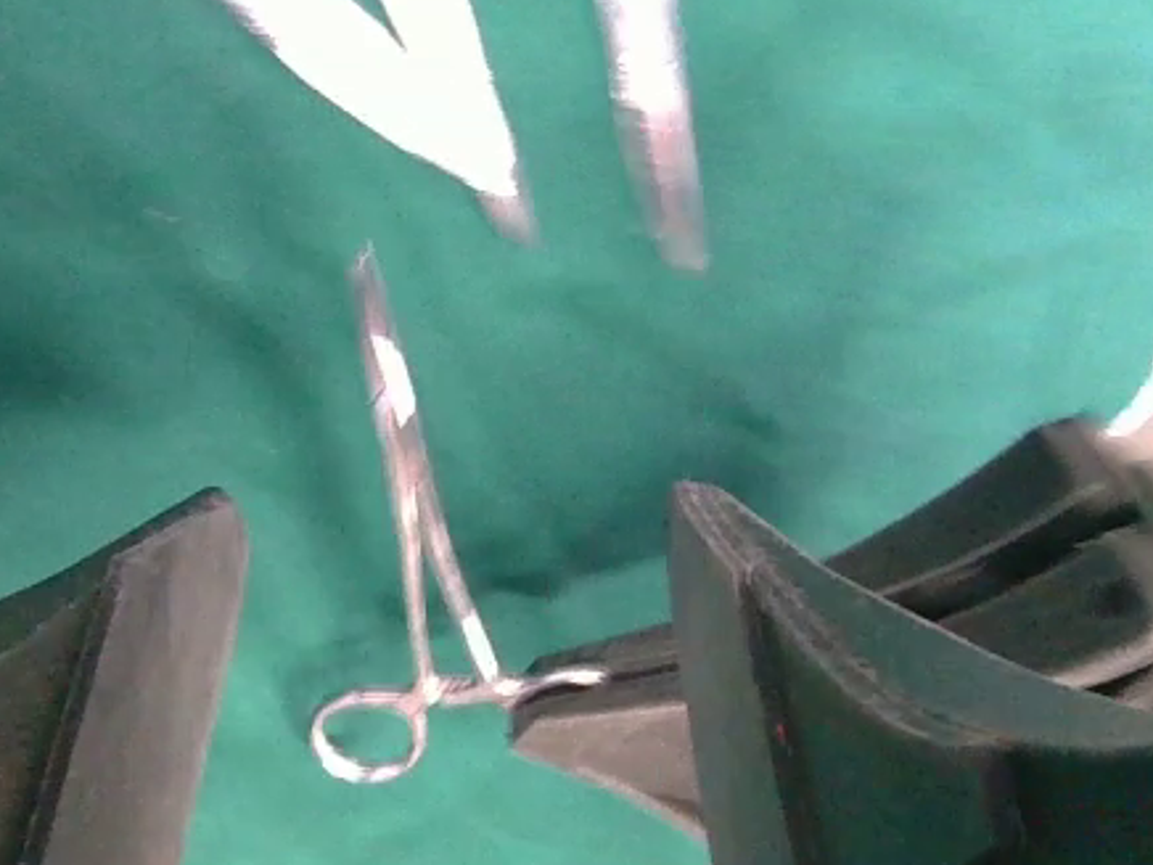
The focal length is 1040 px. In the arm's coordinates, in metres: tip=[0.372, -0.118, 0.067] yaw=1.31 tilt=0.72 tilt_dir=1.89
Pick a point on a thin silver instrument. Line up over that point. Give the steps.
Thin silver instrument: pixel (424, 538)
Where the gripper would land: (299, 381)
Error right in the image ≈ 0.025 m
Error up in the image ≈ -0.047 m
Image right, in the arm's axes = (cos(yaw), sin(yaw)) = (cos(1.31), sin(1.31)) = (0.258, 0.966)
Image up, in the arm's axes = (-sin(yaw), cos(yaw)) = (-0.966, 0.258)
Move = error right × image right + error up × image up = 0.025 × (0.258, 0.966) + (-0.047) × (-0.966, 0.258) = (0.052, 0.012) m
New position = tip + move = (0.372, -0.118) + (0.052, 0.012) = (0.424, -0.106) m
Distance to move = √(0.052² + 0.012²) = 0.053 m
Lined up before moving (within 0.02 m)? 0.053 ≥ 0.02, so no
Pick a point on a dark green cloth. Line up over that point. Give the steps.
Dark green cloth: pixel (6, 231)
Where the gripper would land: (299, 381)
Error right in the image ≈ -0.041 m
Error up in the image ≈ 0.038 m
Image right, in the arm's axes = (cos(yaw), sin(yaw)) = (cos(1.31), sin(1.31)) = (0.258, 0.966)
Image up, in the arm's axes = (-sin(yaw), cos(yaw)) = (-0.966, 0.258)
Move = error right × image right + error up × image up = -0.041 × (0.258, 0.966) + 0.038 × (-0.966, 0.258) = (-0.047, -0.030) m
New position = tip + move = (0.372, -0.118) + (-0.047, -0.030) = (0.325, -0.148) m
Distance to move = √((-0.047)² + (-0.030)²) = 0.056 m
Lined up before moving (within 0.02 m)? 0.056 ≥ 0.02, so no
